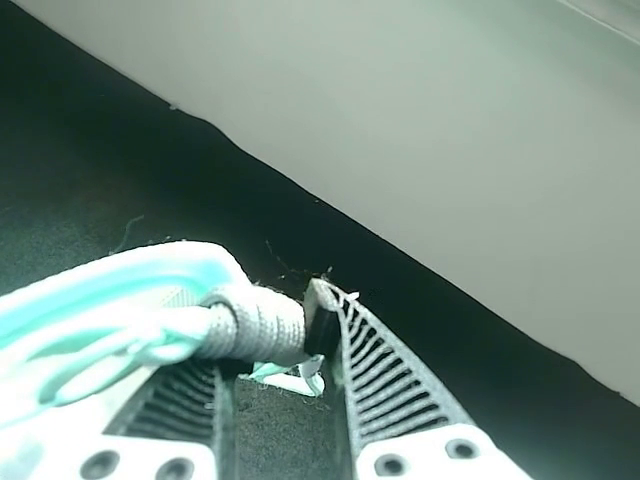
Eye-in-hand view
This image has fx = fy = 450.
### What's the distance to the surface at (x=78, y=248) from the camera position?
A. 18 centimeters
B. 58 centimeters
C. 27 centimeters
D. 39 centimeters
C

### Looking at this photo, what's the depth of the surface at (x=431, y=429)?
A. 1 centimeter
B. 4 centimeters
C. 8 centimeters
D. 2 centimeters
C

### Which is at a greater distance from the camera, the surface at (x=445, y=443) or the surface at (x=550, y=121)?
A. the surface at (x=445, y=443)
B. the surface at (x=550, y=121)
B

